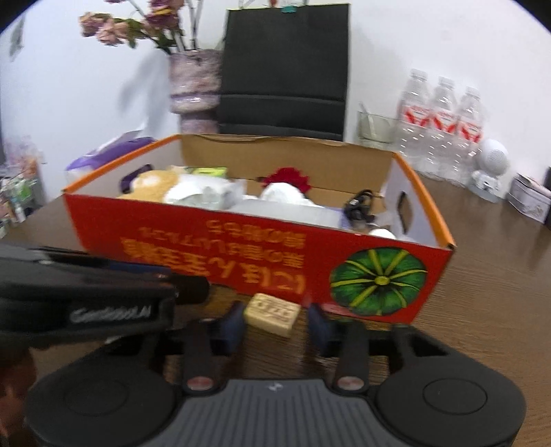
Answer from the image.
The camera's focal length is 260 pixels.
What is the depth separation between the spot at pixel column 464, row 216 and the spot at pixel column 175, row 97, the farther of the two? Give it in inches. around 5.4 inches
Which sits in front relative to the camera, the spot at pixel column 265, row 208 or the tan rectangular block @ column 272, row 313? the tan rectangular block @ column 272, row 313
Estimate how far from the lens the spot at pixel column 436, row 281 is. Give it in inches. around 5.3 inches
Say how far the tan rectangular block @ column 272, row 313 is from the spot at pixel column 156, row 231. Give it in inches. around 3.9 inches
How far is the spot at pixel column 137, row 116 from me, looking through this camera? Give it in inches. around 25.8 inches
